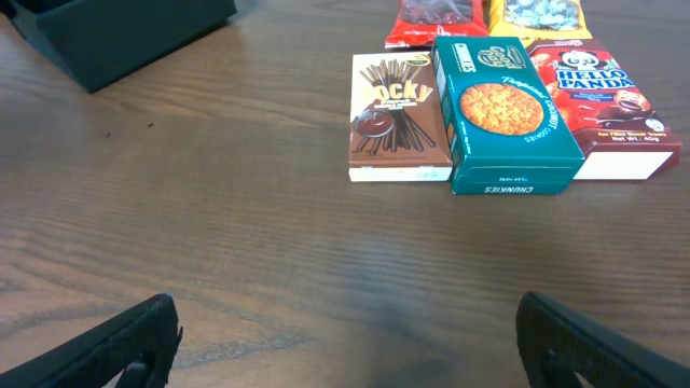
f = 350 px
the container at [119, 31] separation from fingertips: 384 millimetres
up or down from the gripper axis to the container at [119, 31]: up
